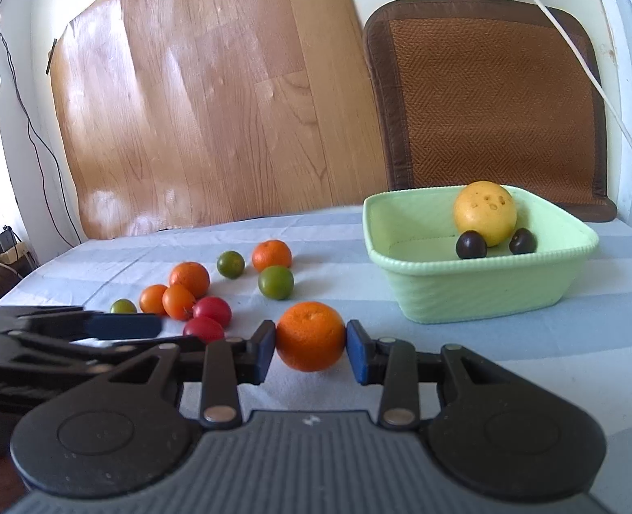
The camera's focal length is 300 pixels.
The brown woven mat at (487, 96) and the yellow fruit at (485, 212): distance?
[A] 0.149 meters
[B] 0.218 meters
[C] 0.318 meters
[B]
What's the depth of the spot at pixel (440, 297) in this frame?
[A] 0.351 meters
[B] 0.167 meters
[B]
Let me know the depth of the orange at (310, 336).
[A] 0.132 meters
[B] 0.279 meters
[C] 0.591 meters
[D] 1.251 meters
[A]
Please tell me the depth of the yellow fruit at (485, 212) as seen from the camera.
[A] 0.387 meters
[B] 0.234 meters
[B]
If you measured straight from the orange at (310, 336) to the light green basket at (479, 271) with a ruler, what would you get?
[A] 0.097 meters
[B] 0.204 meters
[A]
